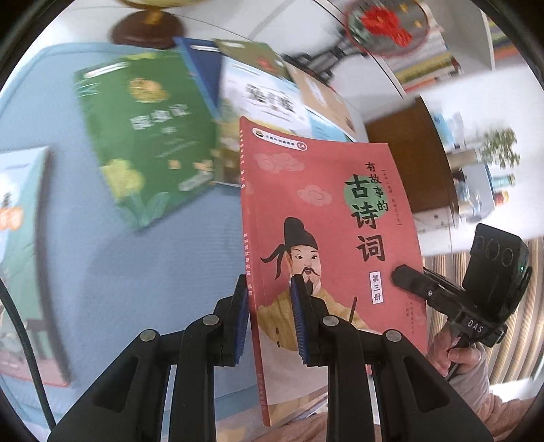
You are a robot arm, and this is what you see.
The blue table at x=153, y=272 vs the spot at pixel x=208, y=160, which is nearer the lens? The blue table at x=153, y=272
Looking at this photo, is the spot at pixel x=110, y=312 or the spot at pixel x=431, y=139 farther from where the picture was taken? The spot at pixel x=431, y=139
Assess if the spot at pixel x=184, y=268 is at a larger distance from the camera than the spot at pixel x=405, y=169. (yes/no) No
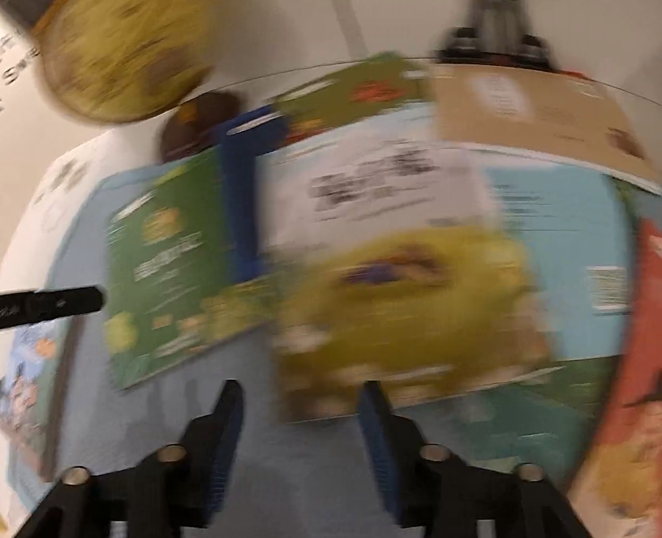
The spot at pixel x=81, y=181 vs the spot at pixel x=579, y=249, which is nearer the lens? The spot at pixel x=579, y=249
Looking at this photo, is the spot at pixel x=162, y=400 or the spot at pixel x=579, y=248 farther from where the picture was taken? The spot at pixel x=162, y=400
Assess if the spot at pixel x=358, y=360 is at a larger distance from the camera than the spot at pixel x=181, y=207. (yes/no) No
